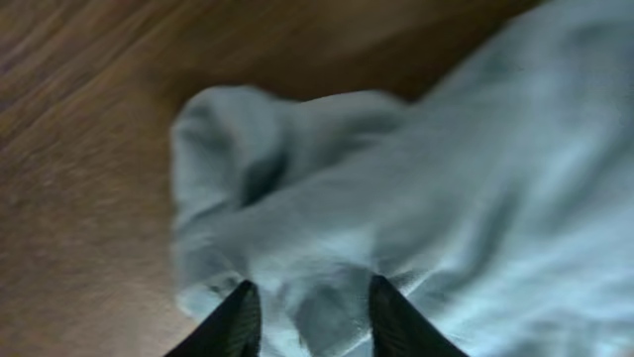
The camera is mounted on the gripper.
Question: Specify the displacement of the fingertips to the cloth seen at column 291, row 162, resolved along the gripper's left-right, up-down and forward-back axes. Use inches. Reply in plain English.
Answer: Seen from the gripper's frame, the fingertips reach the cloth seen at column 291, row 162 by moving 0.3 inches to the left, 1.2 inches up and 1.1 inches forward.

